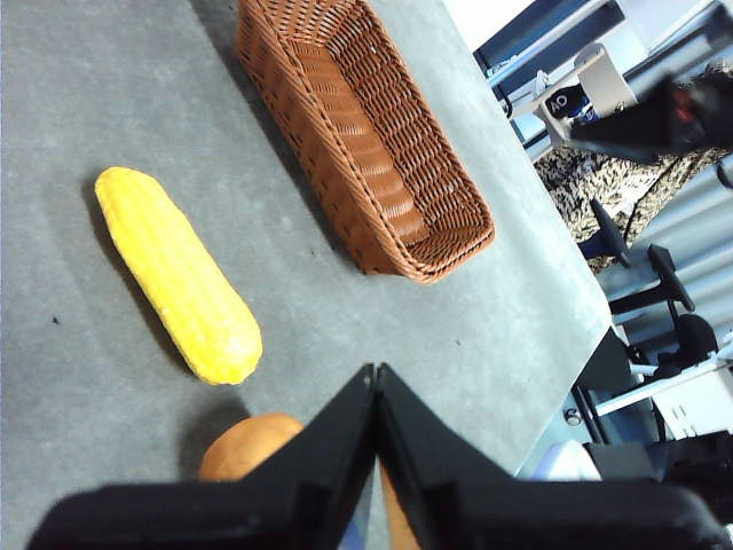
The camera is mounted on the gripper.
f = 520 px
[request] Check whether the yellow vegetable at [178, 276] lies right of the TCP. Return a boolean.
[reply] False
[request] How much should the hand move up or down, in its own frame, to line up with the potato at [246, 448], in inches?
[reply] The up/down move of the end effector in its own frame that lines it up with the potato at [246, 448] is 3.4 in down.
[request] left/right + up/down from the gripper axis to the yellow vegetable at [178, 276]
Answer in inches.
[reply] The gripper should go 4.0 in to the left and 0.9 in down.
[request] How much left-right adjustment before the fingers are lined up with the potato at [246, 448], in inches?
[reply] Probably 2.3 in to the left.
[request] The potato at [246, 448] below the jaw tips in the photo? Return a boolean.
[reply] True.
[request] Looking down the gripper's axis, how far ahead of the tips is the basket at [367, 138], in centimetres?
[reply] I'd say 42.6 cm.
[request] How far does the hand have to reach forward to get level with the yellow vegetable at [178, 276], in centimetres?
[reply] I'd say 13.6 cm.
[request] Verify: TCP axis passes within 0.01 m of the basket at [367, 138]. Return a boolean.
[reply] False
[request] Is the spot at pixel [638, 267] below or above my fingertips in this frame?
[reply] In the frame, the spot at pixel [638, 267] is above the fingertips.
